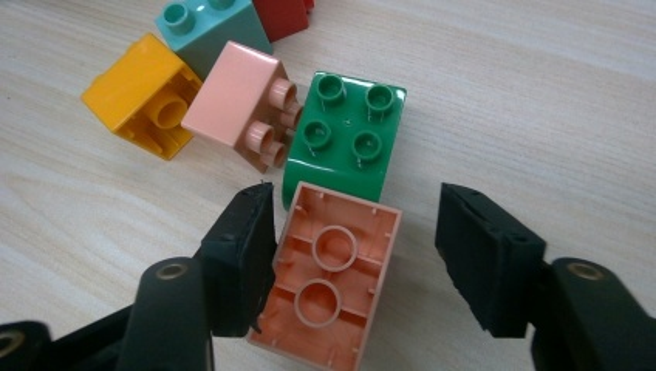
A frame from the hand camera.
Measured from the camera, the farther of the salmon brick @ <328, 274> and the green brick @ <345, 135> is the green brick.
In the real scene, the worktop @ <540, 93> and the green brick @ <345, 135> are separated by 3 inches, point to point.
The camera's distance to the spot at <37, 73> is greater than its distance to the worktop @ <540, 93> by 1 inch.
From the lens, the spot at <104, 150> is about 5 inches away.
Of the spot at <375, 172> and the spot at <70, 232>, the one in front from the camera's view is the spot at <375, 172>.
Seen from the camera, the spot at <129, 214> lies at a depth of 5 inches.
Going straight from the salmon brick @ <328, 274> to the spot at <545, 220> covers 3 inches.
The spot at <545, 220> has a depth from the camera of 5 inches.
